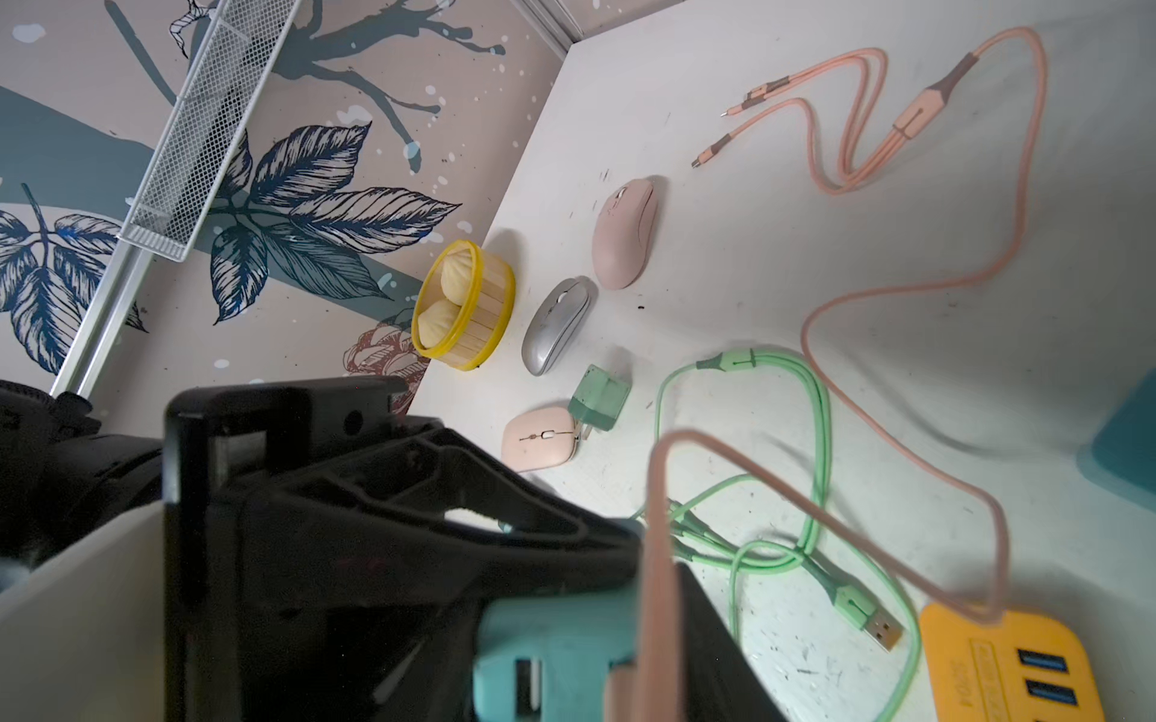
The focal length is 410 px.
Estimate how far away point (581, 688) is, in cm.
7.9
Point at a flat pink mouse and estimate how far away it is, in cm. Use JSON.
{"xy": [539, 437], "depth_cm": 40.3}
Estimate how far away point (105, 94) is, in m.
0.442
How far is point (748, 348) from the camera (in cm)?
30.4
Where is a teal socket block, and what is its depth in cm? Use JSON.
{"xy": [551, 650], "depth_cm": 8.0}
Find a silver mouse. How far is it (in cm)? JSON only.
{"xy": [556, 324], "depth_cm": 43.9}
